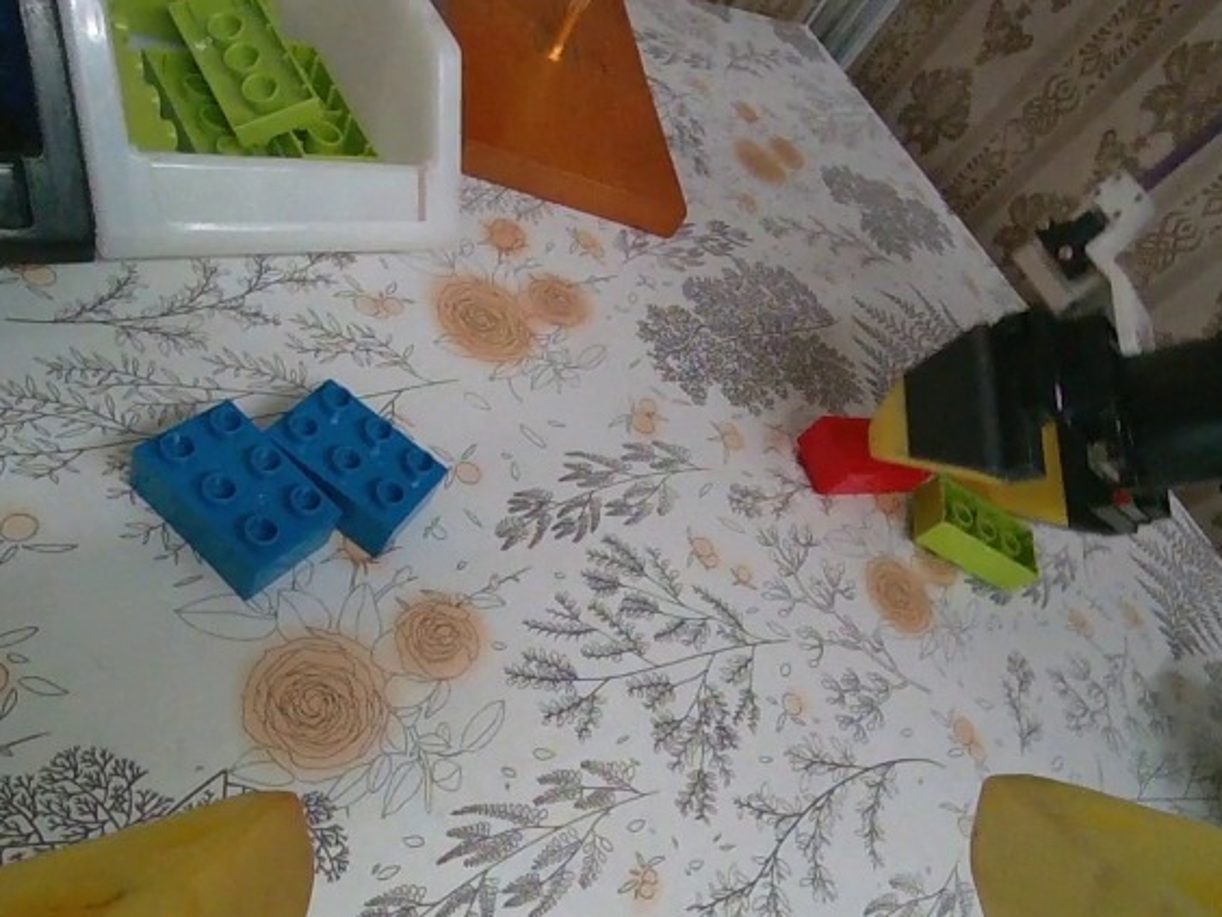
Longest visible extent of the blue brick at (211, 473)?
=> 4.9cm.
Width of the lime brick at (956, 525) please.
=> 3.3cm.
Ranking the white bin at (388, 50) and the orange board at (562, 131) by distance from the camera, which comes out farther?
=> The orange board.
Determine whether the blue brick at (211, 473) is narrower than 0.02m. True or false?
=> False.
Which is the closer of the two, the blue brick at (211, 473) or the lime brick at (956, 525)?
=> The blue brick.
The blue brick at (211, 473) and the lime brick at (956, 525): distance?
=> 31.7cm.
